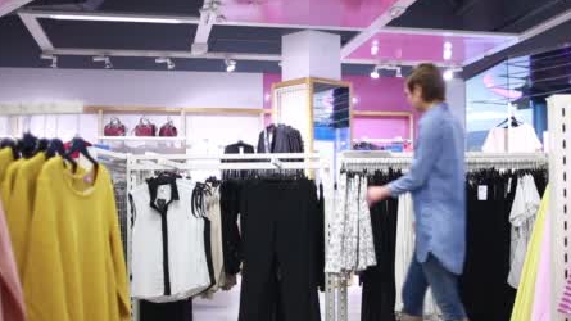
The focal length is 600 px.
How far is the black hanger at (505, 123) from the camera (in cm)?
519.9
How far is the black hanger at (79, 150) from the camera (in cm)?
212.7
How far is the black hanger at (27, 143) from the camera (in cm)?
189.4
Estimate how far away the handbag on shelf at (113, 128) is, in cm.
850.0
